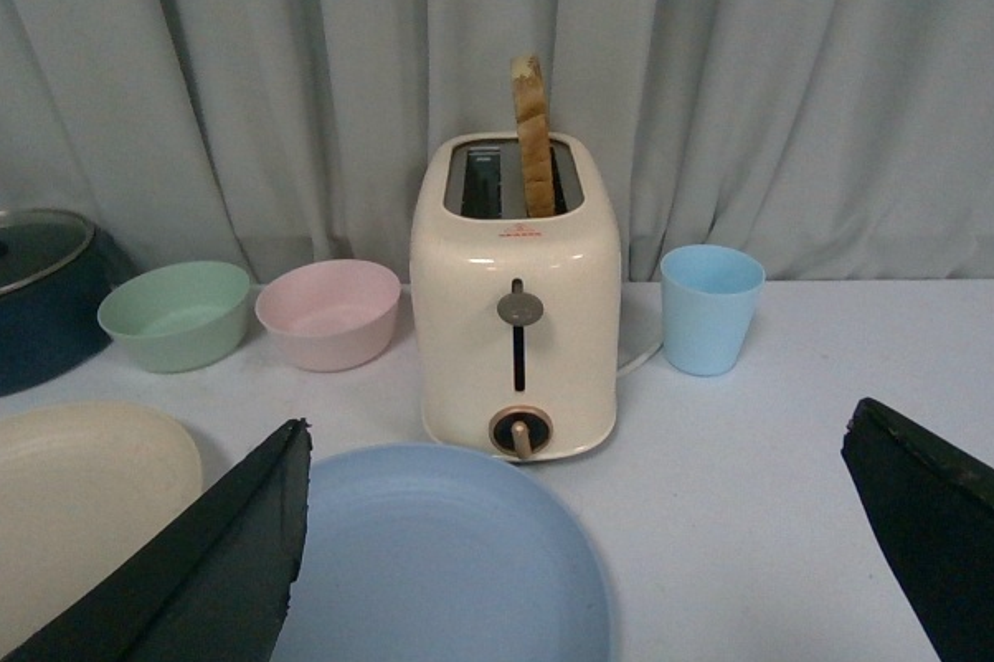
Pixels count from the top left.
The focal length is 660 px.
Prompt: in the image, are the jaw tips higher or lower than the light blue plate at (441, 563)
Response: higher

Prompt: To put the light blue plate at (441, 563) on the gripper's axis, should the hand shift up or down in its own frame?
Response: down

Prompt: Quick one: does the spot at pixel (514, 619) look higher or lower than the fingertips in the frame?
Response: lower

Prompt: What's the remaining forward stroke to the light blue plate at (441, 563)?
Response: about 165 millimeters

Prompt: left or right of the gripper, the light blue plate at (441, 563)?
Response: left

